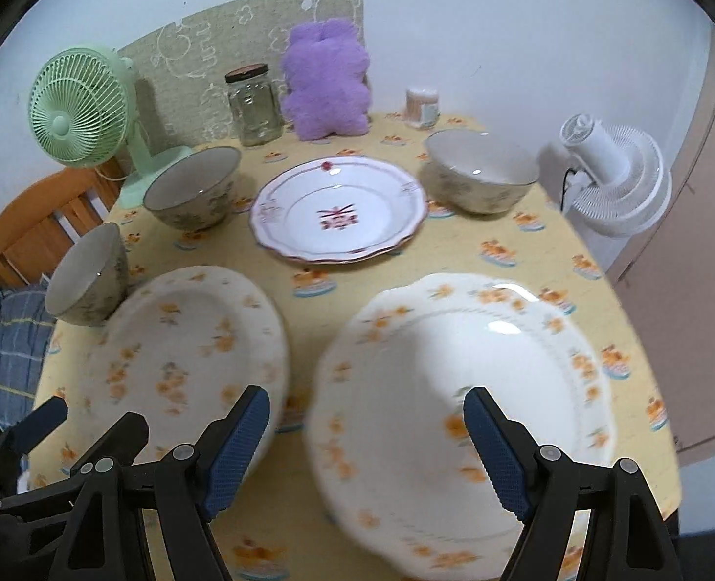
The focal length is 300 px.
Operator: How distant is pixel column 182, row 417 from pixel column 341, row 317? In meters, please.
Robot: 0.16 meters
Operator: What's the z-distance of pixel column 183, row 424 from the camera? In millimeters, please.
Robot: 188 millimeters
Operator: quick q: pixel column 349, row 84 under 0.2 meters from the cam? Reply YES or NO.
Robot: NO
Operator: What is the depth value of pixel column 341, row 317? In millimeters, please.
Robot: 246 millimeters
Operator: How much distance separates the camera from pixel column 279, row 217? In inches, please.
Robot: 12 inches
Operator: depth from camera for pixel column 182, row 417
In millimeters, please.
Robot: 191 millimeters
